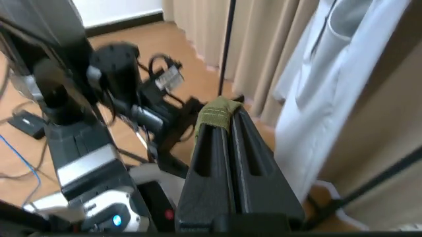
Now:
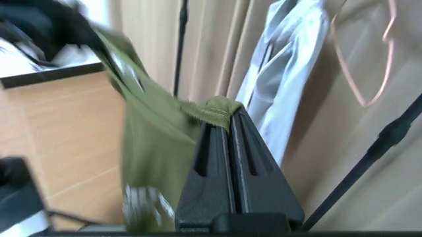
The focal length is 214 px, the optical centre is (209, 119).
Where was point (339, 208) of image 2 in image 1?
[410, 175]
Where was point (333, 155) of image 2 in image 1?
[415, 114]
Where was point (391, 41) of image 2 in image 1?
out of view
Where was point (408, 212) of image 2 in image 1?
out of view
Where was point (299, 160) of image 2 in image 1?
[365, 119]
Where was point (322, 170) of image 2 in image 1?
[395, 131]
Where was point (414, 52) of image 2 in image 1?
out of view
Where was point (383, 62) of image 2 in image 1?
out of view
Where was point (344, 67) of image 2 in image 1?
out of view
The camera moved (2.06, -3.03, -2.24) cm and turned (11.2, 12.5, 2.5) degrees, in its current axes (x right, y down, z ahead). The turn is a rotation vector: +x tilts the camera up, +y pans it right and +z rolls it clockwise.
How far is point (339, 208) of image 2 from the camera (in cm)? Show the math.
Same point in image 1: (410, 175)
Lens distortion: small
With the camera's turn undone = (410, 175) rotated by (-11.2, -12.5, -2.5) degrees = (348, 202)
Parallax in x = 348 - 339 = 9 px, too small to triangulate
Depth by eye ≈ 76.1 cm
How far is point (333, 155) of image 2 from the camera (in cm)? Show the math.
Same point in image 1: (415, 114)
Lens distortion: too large to triangulate
Depth by eye ≈ 71.5 cm
